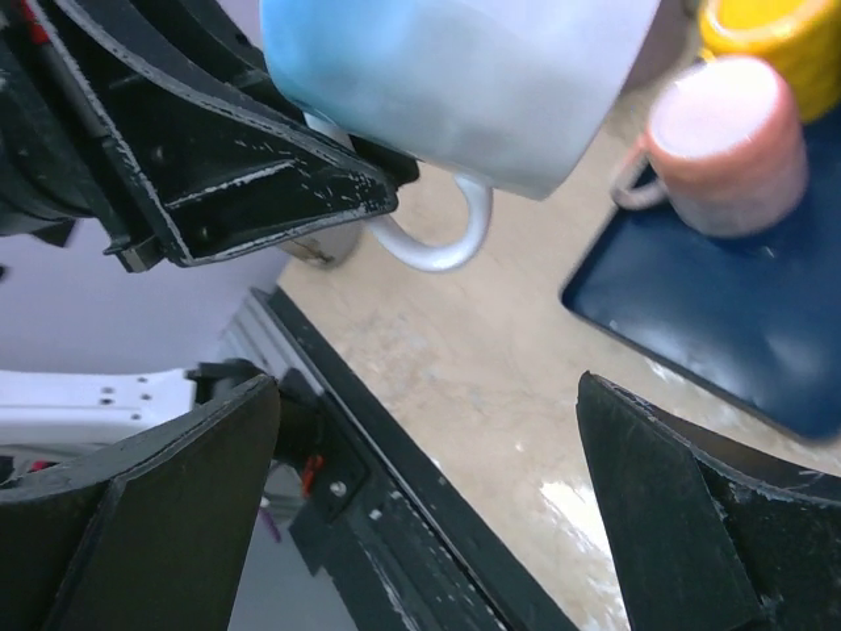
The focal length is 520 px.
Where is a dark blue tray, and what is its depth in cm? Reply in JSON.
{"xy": [740, 314], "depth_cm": 34.7}
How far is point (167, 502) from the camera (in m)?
0.09
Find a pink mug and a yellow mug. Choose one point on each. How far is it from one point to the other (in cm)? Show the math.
Pink mug: pixel (723, 145), depth ≈ 30.2 cm
Yellow mug: pixel (793, 33), depth ≈ 30.8 cm
Difference in the image plane ≈ 8.3 cm
Depth difference = 30.8 − 30.2 = 0.6 cm
Distance = √(difference in the image plane² + depth difference²) = √(8.3² + 0.6²) = 8.3 cm
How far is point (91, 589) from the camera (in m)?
0.07
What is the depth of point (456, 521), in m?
0.43
